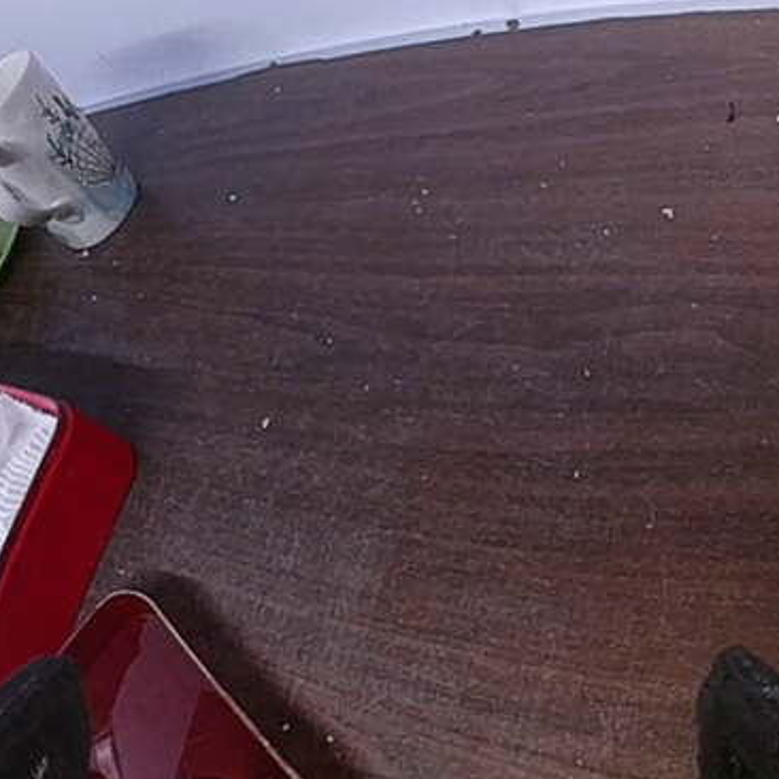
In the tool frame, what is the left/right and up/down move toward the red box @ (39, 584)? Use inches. It's 7.0 inches to the left and 6.7 inches down.
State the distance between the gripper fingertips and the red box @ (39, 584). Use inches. It's 12.0 inches.
